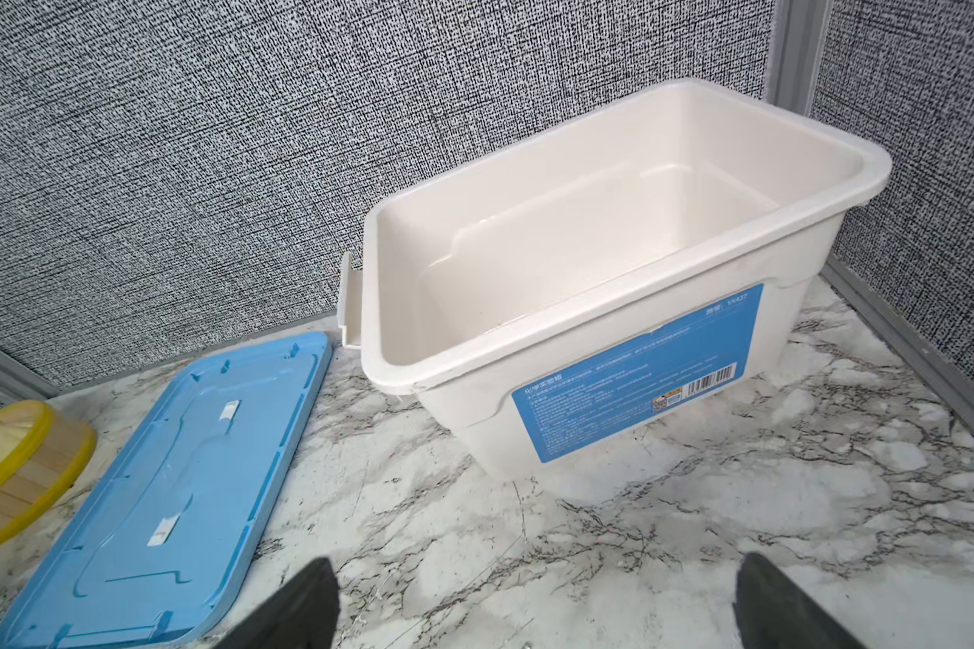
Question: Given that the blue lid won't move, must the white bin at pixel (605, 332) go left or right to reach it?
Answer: left

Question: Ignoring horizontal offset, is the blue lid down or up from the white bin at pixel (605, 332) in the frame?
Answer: down

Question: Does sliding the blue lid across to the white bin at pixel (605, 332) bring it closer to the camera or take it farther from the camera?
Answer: closer

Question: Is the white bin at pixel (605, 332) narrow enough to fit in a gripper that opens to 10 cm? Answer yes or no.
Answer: no

